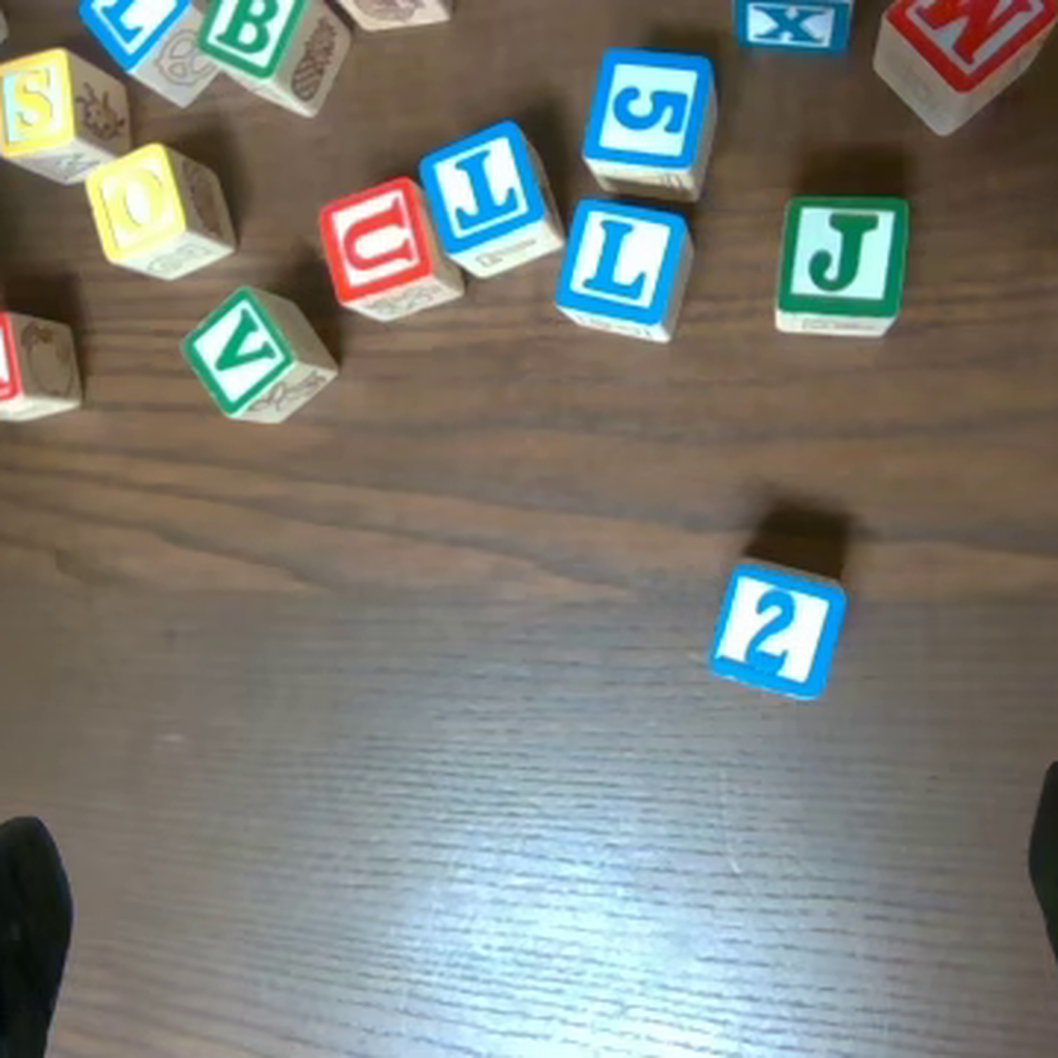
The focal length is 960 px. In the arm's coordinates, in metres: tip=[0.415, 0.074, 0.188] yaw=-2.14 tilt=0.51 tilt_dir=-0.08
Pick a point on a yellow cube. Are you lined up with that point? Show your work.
Yellow cube: pixel (157, 195)
Spot straight below the gripper: (687, 653)
Offset right in the picture ≈ -0.157 m
Offset up in the picture ≈ 0.138 m
Picture right, in the arm's axes = (cos(yaw), sin(yaw)) = (cos(-2.14), sin(-2.14)) = (-0.539, -0.842)
Picture up, in the arm's axes = (-sin(yaw), cos(yaw)) = (0.842, -0.539)
Move = offset right · picture right + offset up · picture up = -0.157 · (-0.539, -0.842) + 0.138 · (0.842, -0.539) = (0.201, 0.058) m
New position = tip + move = (0.415, 0.074) + (0.201, 0.058) = (0.616, 0.132) m
Distance to move = √(0.201² + 0.058²) = 0.209 m
Lined up (within 0.02 m)? 0.209 ≥ 0.02, so no
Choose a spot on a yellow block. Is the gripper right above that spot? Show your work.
Yellow block: pixel (33, 86)
Spot straight below the gripper: (687, 653)
Offset right in the picture ≈ -0.204 m
Offset up in the picture ≈ 0.177 m
Picture right, in the arm's axes = (cos(yaw), sin(yaw)) = (cos(-2.14), sin(-2.14)) = (-0.539, -0.842)
Picture up, in the arm's axes = (-sin(yaw), cos(yaw)) = (0.842, -0.539)
Move = offset right · picture right + offset up · picture up = -0.204 · (-0.539, -0.842) + 0.177 · (0.842, -0.539) = (0.259, 0.076) m
New position = tip + move = (0.415, 0.074) + (0.259, 0.076) = (0.674, 0.150) m
Distance to move = √(0.259² + 0.076²) = 0.270 m
Lined up (within 0.02 m)? 0.270 ≥ 0.02, so no
